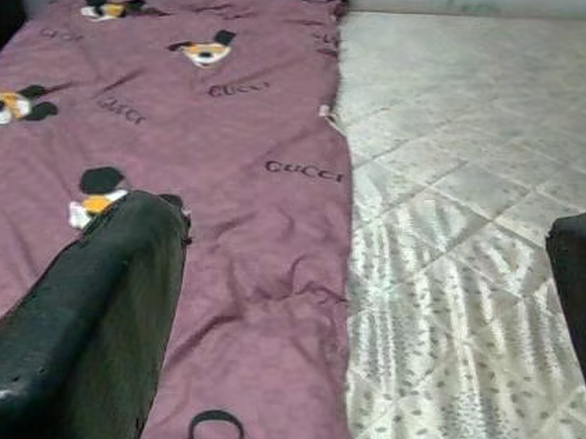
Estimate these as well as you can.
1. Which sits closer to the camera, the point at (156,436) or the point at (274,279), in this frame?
point at (156,436)
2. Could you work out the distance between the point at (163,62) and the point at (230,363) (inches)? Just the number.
25.1
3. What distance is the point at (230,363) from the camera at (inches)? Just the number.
18.8
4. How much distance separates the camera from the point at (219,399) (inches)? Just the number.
17.7
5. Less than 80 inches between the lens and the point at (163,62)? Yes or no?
Yes
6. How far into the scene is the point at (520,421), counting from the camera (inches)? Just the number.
18.0
